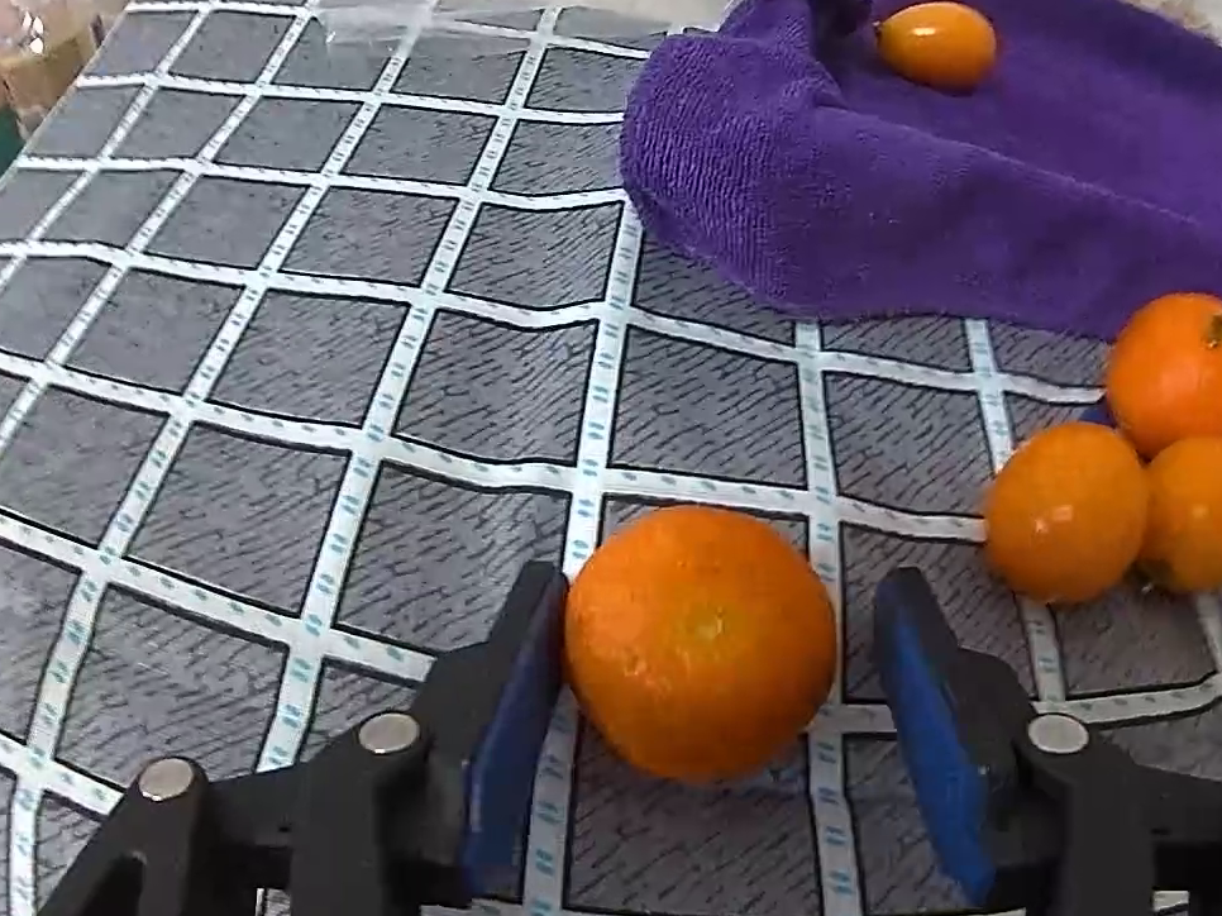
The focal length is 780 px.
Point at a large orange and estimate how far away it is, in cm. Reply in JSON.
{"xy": [703, 654], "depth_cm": 9.6}
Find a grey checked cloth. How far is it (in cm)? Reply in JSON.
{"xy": [302, 339], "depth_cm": 14.7}
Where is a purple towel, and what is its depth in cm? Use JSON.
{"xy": [1117, 168], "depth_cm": 24.5}
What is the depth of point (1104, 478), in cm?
12.6
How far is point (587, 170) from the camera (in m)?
0.197
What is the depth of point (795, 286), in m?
0.166
